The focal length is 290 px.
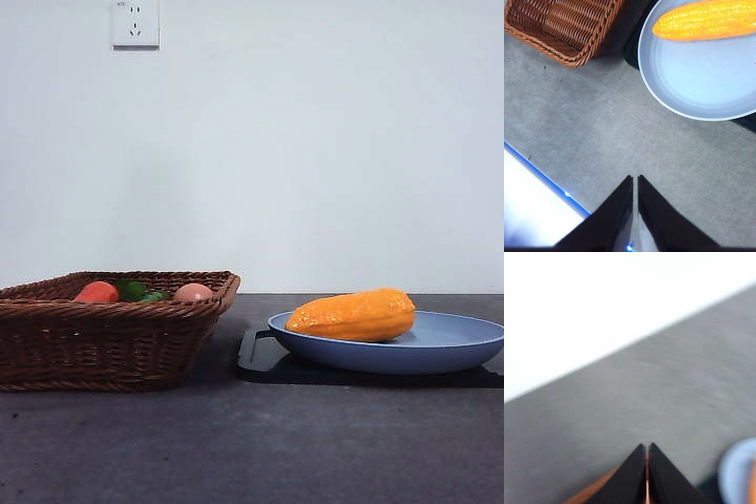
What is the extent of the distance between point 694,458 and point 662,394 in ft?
0.581

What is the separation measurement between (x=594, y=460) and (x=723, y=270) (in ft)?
2.257

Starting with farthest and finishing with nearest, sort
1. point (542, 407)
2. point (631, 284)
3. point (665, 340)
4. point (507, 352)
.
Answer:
point (665, 340)
point (631, 284)
point (542, 407)
point (507, 352)

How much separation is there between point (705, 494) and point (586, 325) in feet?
1.483

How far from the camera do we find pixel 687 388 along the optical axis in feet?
2.265

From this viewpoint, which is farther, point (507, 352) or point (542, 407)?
point (542, 407)

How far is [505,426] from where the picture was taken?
0.649 m

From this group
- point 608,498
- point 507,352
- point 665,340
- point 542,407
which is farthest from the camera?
point 665,340

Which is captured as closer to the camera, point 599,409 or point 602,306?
point 599,409

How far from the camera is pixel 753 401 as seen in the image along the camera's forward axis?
64.8 centimetres

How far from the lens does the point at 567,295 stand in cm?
64.1

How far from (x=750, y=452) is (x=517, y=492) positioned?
16.91 inches

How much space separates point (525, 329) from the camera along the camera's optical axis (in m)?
0.631

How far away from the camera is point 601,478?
0.543 metres

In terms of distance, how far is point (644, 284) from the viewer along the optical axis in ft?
2.458

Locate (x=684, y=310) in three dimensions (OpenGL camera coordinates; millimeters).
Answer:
(164, 204, -891)

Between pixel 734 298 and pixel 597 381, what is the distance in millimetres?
564

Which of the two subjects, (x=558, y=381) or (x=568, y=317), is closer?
(x=568, y=317)

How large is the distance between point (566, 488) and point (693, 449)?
24.6 cm

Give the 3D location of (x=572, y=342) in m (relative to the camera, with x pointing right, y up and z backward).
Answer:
(-0.136, 0.086, -0.717)

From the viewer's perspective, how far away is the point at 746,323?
86.5cm

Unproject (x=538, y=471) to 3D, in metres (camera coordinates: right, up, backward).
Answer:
(-0.169, -0.175, -0.563)

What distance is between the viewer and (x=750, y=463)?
0.531 meters
